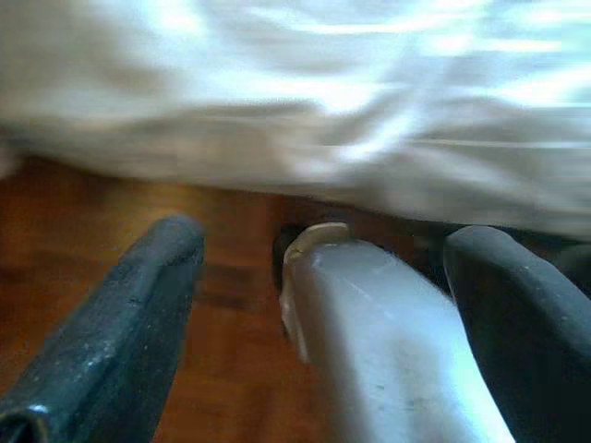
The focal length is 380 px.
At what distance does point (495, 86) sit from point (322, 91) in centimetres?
8.3

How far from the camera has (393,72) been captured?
17.1cm

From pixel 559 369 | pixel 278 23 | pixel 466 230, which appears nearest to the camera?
pixel 559 369

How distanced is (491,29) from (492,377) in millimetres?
159

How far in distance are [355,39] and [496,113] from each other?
0.079 m

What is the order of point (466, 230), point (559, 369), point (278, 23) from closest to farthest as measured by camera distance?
point (559, 369) → point (466, 230) → point (278, 23)

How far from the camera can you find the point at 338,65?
0.168 meters

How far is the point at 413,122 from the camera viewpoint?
17.9 centimetres

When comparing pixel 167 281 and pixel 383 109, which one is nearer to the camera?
pixel 167 281

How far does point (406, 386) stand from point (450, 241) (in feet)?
0.186

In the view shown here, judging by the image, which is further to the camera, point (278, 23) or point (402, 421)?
point (278, 23)

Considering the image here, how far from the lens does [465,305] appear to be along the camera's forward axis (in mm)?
91

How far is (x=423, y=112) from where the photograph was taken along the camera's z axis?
0.581 ft

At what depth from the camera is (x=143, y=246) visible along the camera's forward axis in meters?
0.079

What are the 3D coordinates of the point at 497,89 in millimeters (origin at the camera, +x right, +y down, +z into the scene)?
(96, -63, 176)

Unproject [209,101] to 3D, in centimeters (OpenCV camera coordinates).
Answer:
(-4.2, -5.7, 17.8)

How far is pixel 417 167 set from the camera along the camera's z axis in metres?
0.199

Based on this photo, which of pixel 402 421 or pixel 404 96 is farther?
pixel 404 96

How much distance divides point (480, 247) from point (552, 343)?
28 millimetres

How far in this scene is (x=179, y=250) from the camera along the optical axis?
8.1 cm

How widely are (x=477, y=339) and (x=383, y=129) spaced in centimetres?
12.0

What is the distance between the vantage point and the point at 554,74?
0.574ft

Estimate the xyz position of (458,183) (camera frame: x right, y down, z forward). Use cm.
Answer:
(9.3, -2.2, 21.3)
